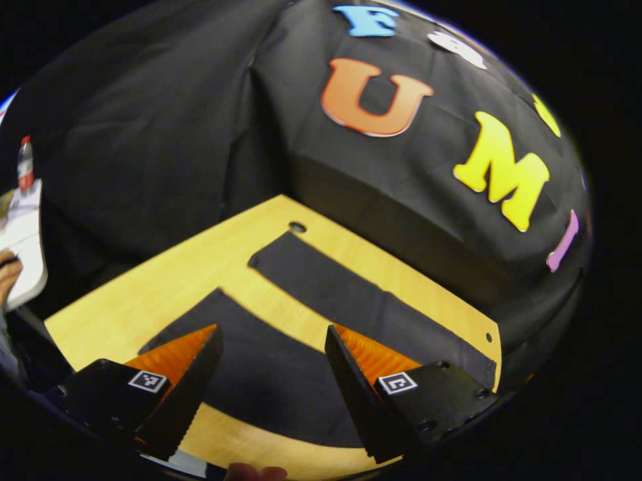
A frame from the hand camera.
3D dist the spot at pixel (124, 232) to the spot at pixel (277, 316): 0.65 meters.
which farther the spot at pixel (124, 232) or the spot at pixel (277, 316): The spot at pixel (124, 232).
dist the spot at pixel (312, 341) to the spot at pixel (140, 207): 0.67 meters.
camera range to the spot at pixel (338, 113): 0.53 meters.
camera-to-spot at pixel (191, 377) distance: 0.07 meters.
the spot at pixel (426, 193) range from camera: 0.55 meters.
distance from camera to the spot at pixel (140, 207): 0.50 meters.
